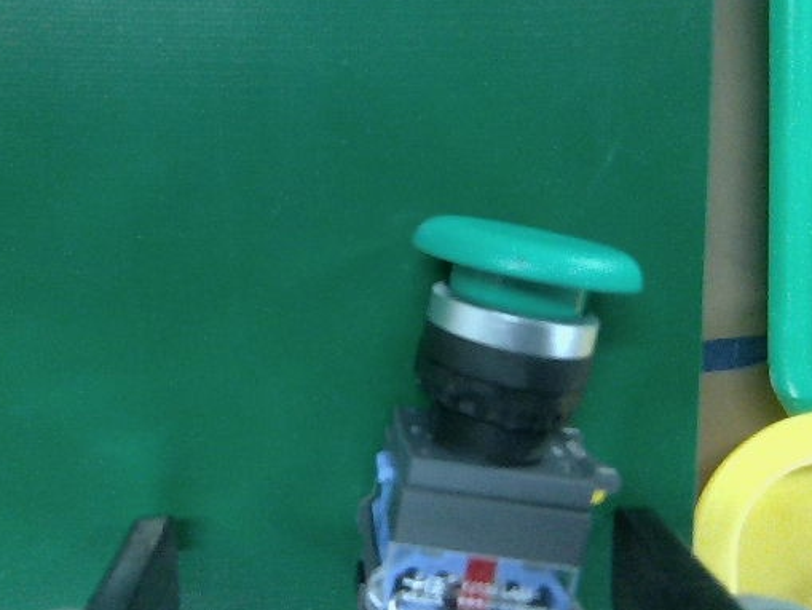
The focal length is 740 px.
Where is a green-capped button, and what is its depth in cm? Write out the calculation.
Location: (517, 270)
Endpoints: (418, 248), (629, 293)
Apparent span = √((629 − 418)² + (293 − 248)²) = 216 px
True span ≈ 4.0 cm
Distance = focal length × true span ÷ apparent span = 740 × 4.0 ÷ 216 = 13.7 cm
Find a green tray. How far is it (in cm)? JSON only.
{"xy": [804, 278], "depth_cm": 19.6}
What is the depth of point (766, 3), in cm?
20.9
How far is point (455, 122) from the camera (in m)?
0.142
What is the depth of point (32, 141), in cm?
13.7
